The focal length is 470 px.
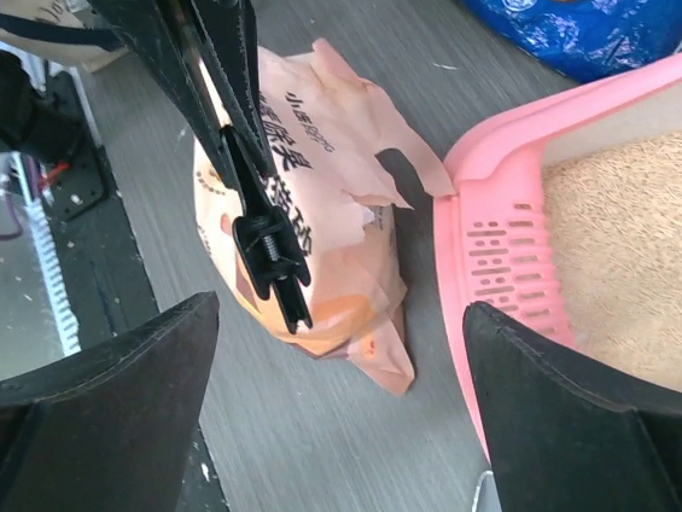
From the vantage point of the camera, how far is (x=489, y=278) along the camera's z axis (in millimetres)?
309

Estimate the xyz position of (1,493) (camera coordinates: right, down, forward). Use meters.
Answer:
(-0.044, 0.031, 0.062)

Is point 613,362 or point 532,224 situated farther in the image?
point 613,362

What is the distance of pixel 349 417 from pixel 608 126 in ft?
1.024

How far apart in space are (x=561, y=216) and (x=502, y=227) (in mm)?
103

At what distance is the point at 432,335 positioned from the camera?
407 millimetres

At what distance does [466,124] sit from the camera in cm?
43.1

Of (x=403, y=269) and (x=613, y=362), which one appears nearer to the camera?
(x=613, y=362)

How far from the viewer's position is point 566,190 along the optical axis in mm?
387

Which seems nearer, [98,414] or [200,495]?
[98,414]

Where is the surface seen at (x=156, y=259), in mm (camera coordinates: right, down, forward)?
(-199, 3, 512)

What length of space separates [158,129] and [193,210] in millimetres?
116

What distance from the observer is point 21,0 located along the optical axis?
1.302 feet

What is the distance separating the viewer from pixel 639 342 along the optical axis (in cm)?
35.4

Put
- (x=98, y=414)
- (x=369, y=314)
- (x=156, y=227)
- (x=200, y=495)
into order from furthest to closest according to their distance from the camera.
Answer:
1. (x=156, y=227)
2. (x=200, y=495)
3. (x=369, y=314)
4. (x=98, y=414)

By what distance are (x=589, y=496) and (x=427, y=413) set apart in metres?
0.338

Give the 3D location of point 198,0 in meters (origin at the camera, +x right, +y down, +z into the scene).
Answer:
(-0.046, -0.083, 0.152)

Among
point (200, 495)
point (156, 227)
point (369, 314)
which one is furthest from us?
point (156, 227)

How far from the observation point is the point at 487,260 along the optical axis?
0.312 metres

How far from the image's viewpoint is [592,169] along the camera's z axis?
0.383 meters

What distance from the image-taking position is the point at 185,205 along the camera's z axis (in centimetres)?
51.3

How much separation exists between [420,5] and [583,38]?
166 millimetres

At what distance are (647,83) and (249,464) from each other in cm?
43.0
